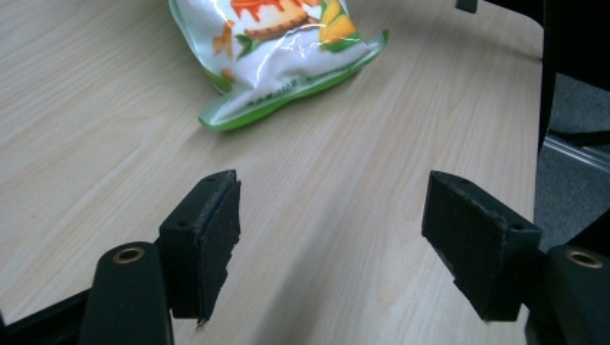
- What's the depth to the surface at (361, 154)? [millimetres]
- ~197mm
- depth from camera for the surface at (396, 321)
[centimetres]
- ~14.5cm
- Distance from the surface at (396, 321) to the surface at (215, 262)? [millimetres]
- ~108mm
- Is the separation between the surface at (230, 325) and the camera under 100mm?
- no
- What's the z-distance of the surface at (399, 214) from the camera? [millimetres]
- ~177mm
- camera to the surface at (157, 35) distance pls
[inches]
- ~9.3in
